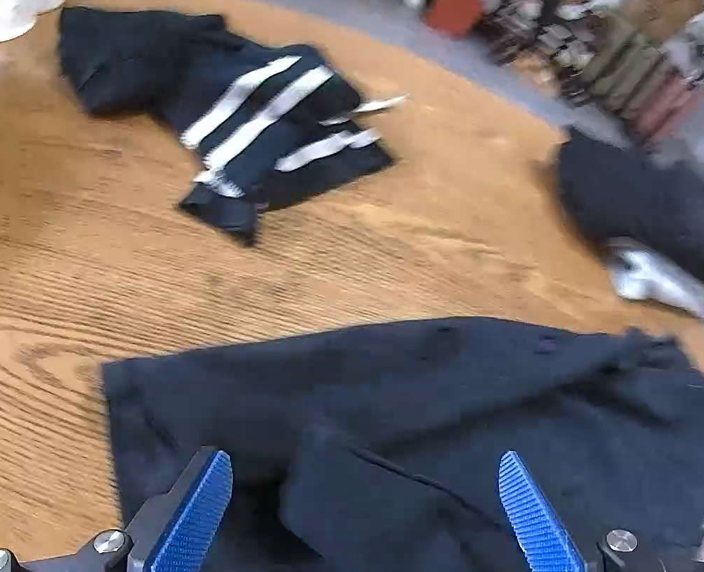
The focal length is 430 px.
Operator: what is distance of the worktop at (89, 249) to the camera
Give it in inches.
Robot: That's 8.6 inches.
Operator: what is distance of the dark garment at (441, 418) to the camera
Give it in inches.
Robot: That's 9.2 inches.
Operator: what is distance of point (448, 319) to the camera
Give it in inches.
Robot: That's 10.9 inches.
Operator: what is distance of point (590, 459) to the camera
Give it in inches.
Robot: That's 10.6 inches.
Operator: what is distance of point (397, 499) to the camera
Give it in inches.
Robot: That's 7.9 inches.
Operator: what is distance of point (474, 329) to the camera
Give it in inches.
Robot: That's 10.9 inches.
